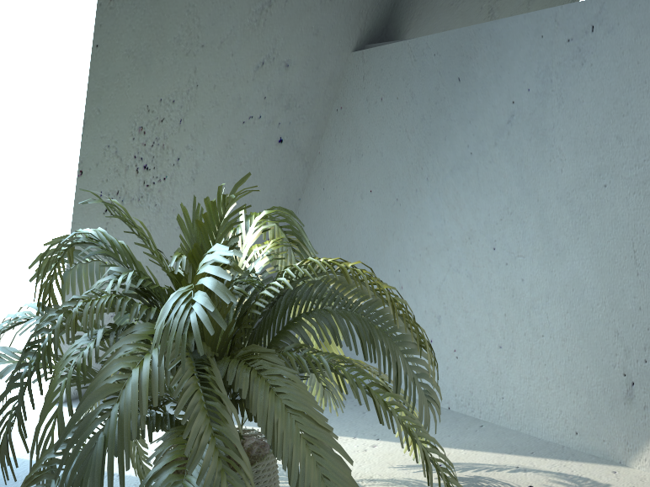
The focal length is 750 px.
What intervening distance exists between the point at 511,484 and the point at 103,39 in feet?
5.31

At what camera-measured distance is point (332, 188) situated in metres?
2.82

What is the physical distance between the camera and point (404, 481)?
2036mm

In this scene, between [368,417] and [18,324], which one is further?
[368,417]

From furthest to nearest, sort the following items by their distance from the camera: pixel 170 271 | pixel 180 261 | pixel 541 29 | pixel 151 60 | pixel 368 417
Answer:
pixel 368 417, pixel 151 60, pixel 541 29, pixel 170 271, pixel 180 261

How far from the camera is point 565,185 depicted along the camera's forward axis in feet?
6.59

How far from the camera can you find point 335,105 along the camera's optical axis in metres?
2.72

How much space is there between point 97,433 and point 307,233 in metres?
1.80

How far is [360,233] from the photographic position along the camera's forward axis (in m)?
2.73

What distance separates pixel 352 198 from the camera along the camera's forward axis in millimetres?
2735

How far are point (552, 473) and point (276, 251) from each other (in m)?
0.95

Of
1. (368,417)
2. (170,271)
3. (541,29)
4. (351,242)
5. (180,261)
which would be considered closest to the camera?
(180,261)

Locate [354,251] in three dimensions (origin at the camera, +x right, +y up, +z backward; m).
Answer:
(0.11, -0.03, -2.78)

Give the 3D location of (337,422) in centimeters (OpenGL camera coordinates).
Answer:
(4, -60, -249)

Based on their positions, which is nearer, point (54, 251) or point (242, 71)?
point (54, 251)

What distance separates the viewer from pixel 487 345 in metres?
2.33

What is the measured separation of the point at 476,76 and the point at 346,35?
554mm

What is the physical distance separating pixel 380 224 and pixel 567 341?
0.81m

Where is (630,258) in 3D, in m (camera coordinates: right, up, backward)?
(0.78, -0.04, -1.89)

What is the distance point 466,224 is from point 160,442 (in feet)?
4.02

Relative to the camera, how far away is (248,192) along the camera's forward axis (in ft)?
4.85

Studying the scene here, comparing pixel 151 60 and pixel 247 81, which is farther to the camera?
pixel 247 81

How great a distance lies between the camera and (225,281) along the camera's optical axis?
1648 millimetres
